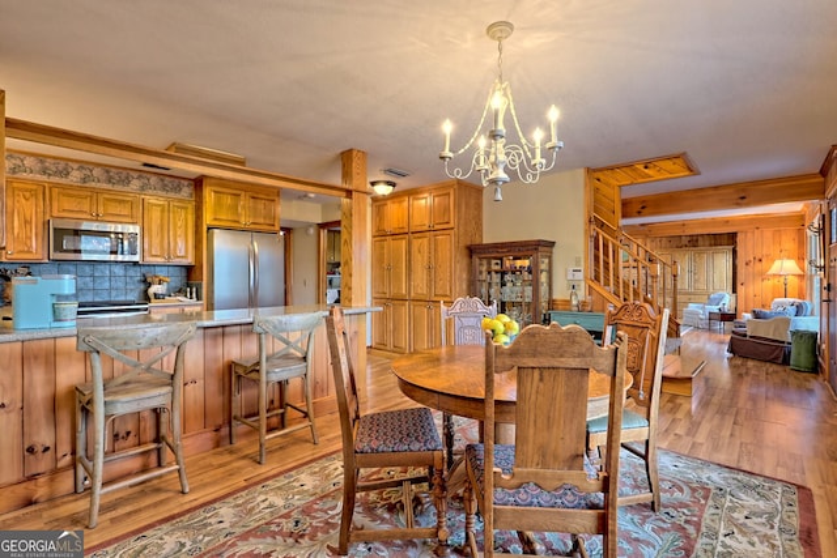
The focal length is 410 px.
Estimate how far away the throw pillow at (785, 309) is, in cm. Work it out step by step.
Edges: (770, 308), (798, 308)
Real size ~ 42.3 cm
Size in the image = 798 - 770 = 28 px
Distance from the camera = focal length * real size / size in the image = 410 * 42.3 / 28 = 619.4 cm
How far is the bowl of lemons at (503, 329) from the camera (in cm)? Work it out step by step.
Edges: (481, 328), (520, 328)
Real size ~ 21.2 cm
Size in the image = 520 - 481 = 39 px
Distance from the camera = focal length * real size / size in the image = 410 * 21.2 / 39 = 222.9 cm
